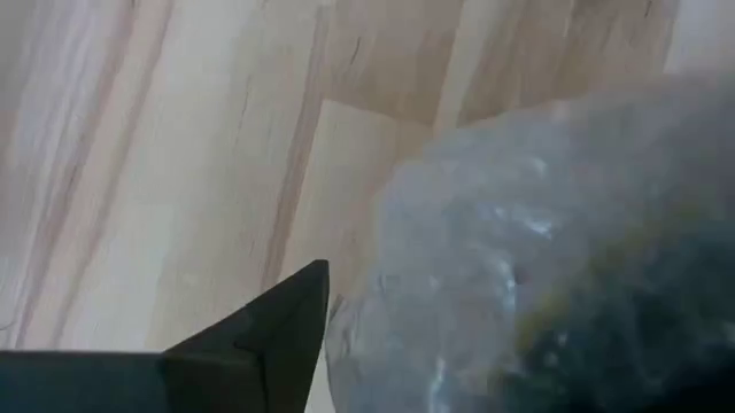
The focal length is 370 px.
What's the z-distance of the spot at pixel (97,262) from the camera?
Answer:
0.129 metres
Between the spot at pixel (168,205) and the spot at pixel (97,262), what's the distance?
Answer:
0.031 metres
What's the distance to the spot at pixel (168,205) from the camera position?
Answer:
0.131 metres
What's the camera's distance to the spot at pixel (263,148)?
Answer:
0.134 metres
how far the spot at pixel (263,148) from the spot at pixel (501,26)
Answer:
0.101 metres
